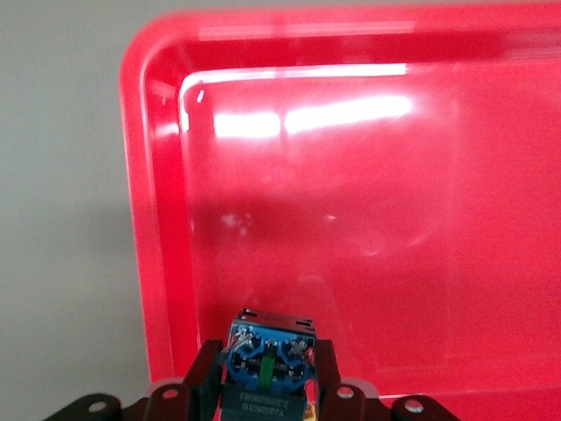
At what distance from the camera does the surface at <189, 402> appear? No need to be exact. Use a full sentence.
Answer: The distance from the camera to the surface at <189, 402> is 114 millimeters.
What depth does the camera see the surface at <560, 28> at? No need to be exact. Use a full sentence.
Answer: The camera's distance to the surface at <560, 28> comes out to 199 millimeters.
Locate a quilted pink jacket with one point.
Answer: I don't see a quilted pink jacket.
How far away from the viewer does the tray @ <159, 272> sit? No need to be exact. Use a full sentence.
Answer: From where the picture was taken, the tray @ <159, 272> is about 214 millimeters away.
